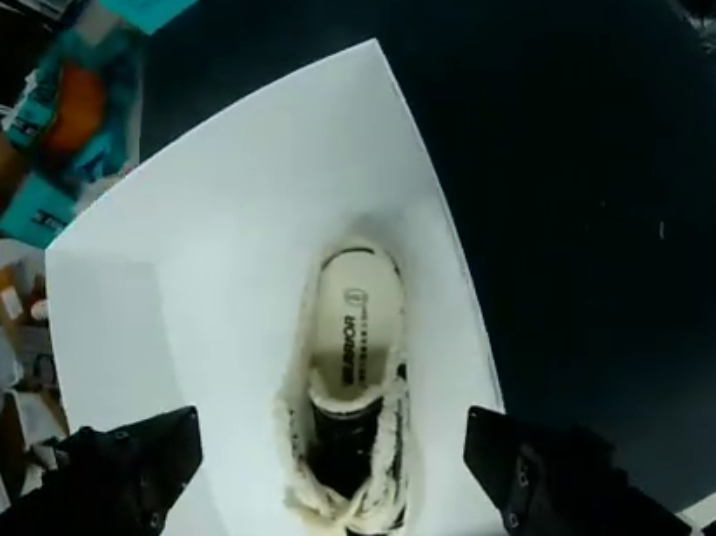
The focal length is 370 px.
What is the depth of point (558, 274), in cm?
23.4
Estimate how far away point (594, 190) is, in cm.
22.3
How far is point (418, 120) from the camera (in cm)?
27.7
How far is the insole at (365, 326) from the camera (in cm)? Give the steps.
Actual span ≈ 6.1 cm
Endpoints: (316, 322), (399, 329)
Apparent span = √((399 − 316)² + (329 − 322)²) = 83 px
Distance from the camera = focal length × actual span ÷ apparent span = 370 × 6.1 ÷ 83 = 27.2 cm
